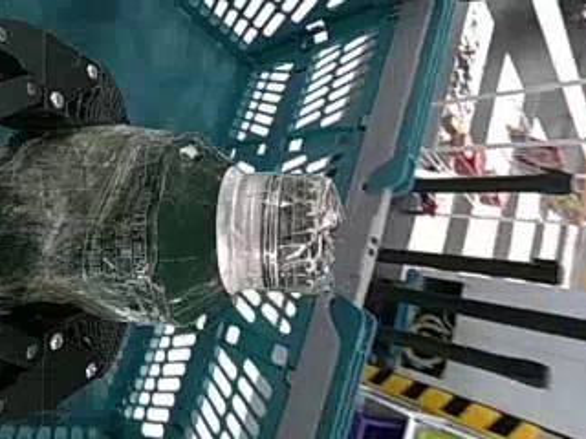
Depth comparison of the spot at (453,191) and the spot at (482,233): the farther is the spot at (482,233).
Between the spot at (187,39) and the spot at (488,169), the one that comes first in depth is the spot at (187,39).
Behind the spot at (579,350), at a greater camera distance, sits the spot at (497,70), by 1.39 m.
